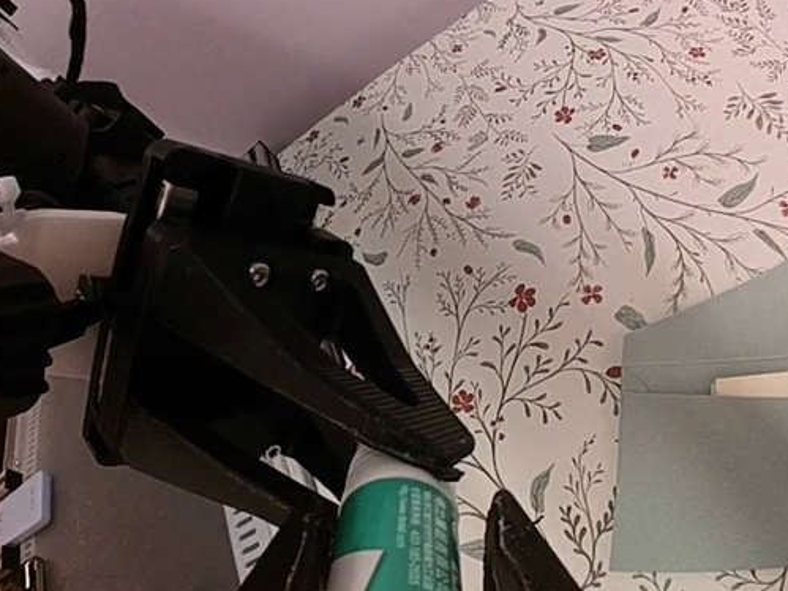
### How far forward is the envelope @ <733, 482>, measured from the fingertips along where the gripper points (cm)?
7.8 centimeters from the fingertips.

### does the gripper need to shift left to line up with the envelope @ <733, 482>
nope

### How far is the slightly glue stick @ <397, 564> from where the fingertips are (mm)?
23 millimeters in a straight line.

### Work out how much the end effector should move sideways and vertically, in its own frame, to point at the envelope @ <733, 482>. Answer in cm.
It's 16.6 centimeters to the right and 11.3 centimeters down in the gripper's frame.

